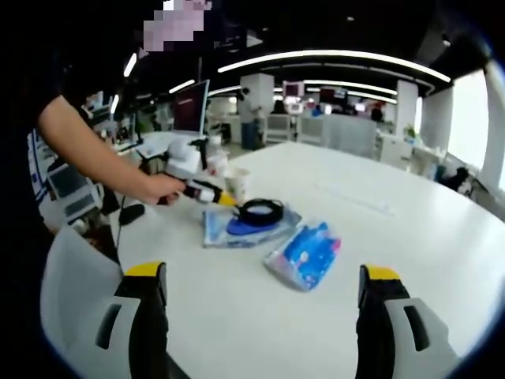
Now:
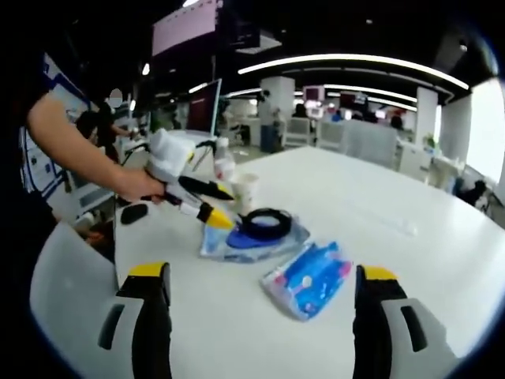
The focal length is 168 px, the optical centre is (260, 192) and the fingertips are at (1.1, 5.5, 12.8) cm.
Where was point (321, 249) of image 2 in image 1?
[312, 229]
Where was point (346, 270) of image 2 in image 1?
[336, 245]
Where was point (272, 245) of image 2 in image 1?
[269, 229]
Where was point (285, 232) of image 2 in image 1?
[279, 218]
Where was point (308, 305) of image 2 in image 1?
[308, 277]
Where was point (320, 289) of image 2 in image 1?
[317, 263]
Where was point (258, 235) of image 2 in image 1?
[255, 222]
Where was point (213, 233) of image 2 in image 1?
[214, 224]
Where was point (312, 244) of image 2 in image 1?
[304, 226]
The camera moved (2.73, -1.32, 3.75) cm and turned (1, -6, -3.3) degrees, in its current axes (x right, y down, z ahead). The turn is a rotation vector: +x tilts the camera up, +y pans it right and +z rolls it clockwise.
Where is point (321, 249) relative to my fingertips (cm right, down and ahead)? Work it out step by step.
In image 1: (312, 229)
Lens distortion: too large to triangulate
Depth ≈ 27.3 cm
Right of the camera ≈ 11.0 cm
Down from the camera ≈ 10.2 cm
From the fingertips = (right, down, depth) - fingertips = (11.0, 10.2, 27.3) - (1.1, 5.5, 12.8) = (9.9, 4.7, 14.5) cm
If I closed now, would that point be between the fingertips? no
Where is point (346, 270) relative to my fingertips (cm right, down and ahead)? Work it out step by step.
In image 1: (336, 245)
Lens distortion: too large to triangulate
Depth ≈ 23.5 cm
Right of the camera ≈ 14.6 cm
Down from the camera ≈ 13.3 cm
From the fingertips = (right, down, depth) - fingertips = (14.6, 13.3, 23.5) - (1.1, 5.5, 12.8) = (13.5, 7.8, 10.7) cm
If I closed now, would that point be between the fingertips? no
